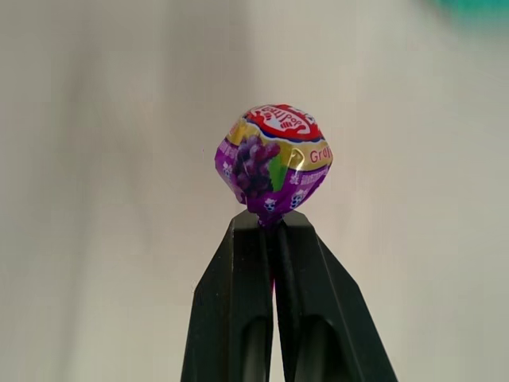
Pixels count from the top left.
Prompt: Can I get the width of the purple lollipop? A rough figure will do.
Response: 3 cm

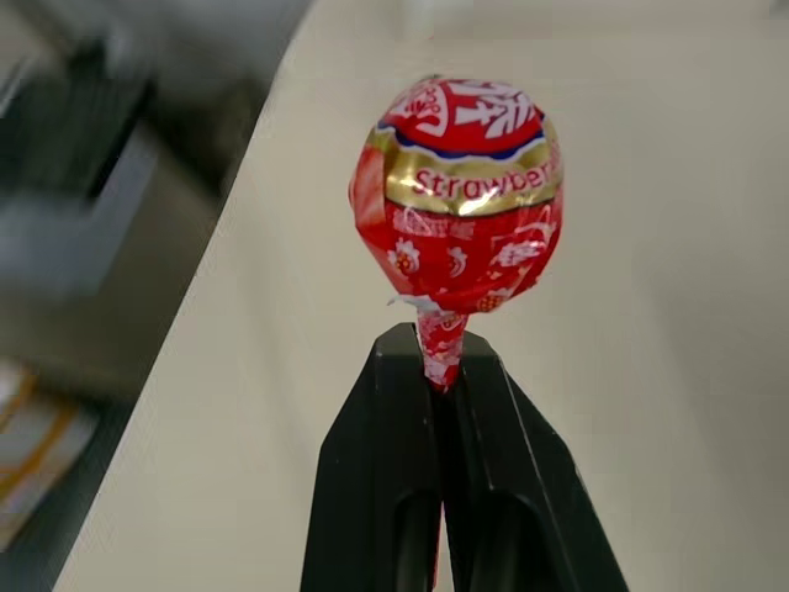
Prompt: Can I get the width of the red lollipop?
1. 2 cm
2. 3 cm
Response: 2. 3 cm

